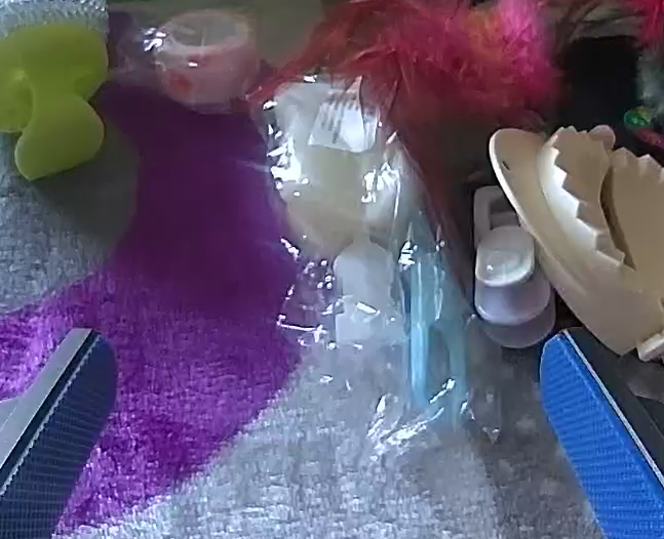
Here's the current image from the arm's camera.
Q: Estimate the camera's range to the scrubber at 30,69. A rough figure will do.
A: Approximately 19cm
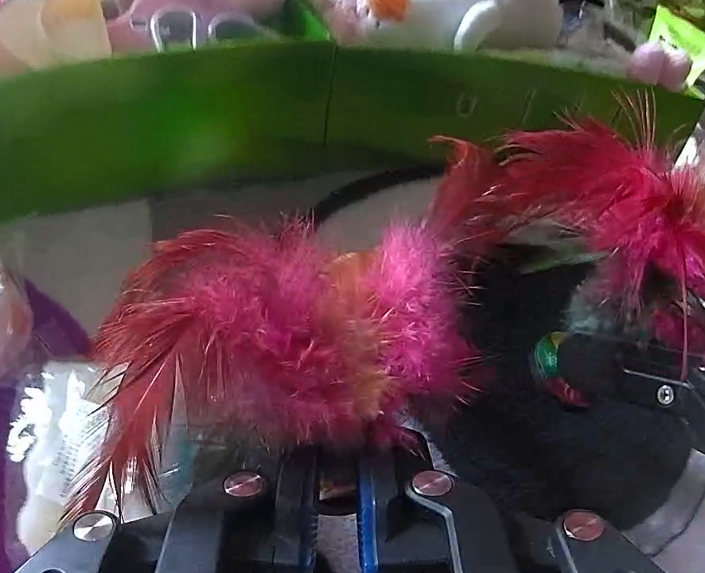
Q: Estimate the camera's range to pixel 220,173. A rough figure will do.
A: Approximately 22cm
